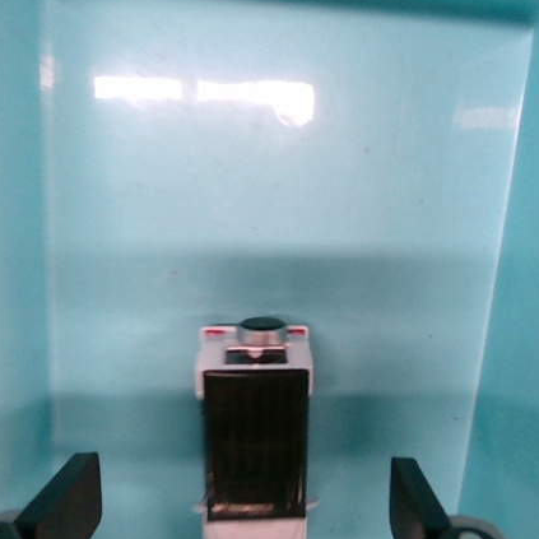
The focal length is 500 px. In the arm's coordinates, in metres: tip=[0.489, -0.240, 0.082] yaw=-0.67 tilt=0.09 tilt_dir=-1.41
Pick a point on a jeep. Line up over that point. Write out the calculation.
Jeep: pixel (255, 455)
Where the gripper would land: (248, 418)
Gap right in the picture ≈ 0.003 m
Gap up in the picture ≈ -0.017 m
Picture right, in the arm's axes = (cos(yaw), sin(yaw)) = (cos(-0.67), sin(-0.67)) = (0.784, -0.621)
Picture up, in the arm's axes = (-sin(yaw), cos(yaw)) = (0.621, 0.784)
Move = gap right · picture right + gap up · picture up = 0.003 · (0.784, -0.621) + (-0.017) · (0.621, 0.784) = (-0.008, -0.015) m
Goal = tip + move = (0.489, -0.240) + (-0.008, -0.015) = (0.481, -0.255) m
Distance to move = √((-0.008)² + (-0.015)²) = 0.017 m
Lined up before the move (within 0.02 m)? 0.017 < 0.02, so yes
